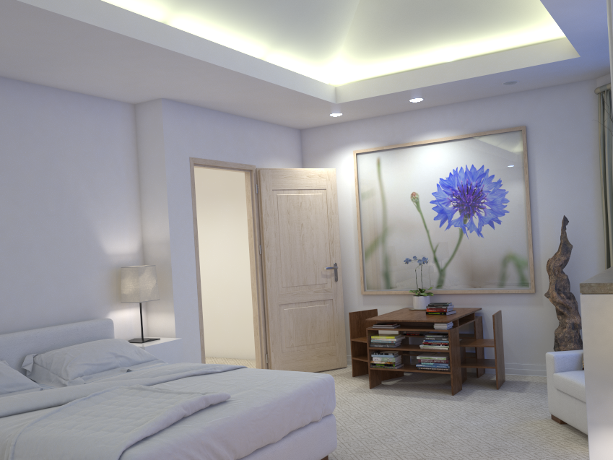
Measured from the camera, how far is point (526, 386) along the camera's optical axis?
527cm

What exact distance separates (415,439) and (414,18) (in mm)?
3124

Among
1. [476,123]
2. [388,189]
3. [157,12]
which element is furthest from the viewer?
[388,189]

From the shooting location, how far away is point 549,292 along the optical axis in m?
5.39

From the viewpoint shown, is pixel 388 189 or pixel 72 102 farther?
pixel 388 189

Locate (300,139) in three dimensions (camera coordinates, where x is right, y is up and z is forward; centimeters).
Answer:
(-7, 96, 685)

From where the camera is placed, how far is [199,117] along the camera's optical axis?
17.9ft

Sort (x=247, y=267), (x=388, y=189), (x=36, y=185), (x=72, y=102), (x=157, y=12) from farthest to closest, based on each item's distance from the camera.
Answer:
(x=247, y=267)
(x=388, y=189)
(x=72, y=102)
(x=36, y=185)
(x=157, y=12)

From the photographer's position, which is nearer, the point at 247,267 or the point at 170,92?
the point at 170,92

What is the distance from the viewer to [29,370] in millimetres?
3961

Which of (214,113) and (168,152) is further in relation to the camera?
(214,113)

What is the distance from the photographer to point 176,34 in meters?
3.95

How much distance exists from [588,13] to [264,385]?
2.80 m

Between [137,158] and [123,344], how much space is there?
1627 millimetres

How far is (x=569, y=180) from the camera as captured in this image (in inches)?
217

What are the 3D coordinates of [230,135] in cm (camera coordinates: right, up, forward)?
(-69, 86, 582)

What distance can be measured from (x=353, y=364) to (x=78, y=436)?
3.69 metres

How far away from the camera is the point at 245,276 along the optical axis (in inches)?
286

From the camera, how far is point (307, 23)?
4.87 m

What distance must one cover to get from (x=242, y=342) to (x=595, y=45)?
468cm

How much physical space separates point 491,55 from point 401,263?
2.15m

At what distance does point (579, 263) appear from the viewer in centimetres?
547

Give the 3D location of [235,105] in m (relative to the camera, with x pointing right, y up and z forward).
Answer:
(-0.61, 1.07, 5.49)
